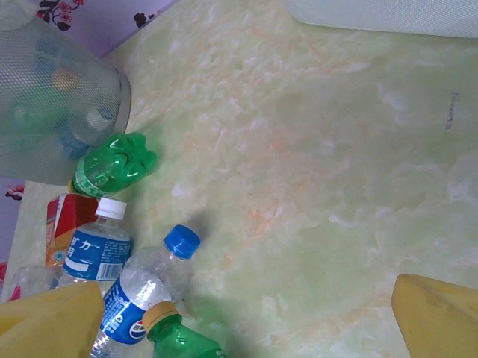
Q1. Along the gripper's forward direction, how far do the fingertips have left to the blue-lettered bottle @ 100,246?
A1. Roughly 18.3 cm ahead of the tips.

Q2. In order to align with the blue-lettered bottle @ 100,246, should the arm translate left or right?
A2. Left!

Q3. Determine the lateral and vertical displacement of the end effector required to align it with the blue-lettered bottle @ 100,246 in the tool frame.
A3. Move the gripper 15.3 cm left and 12.4 cm down.

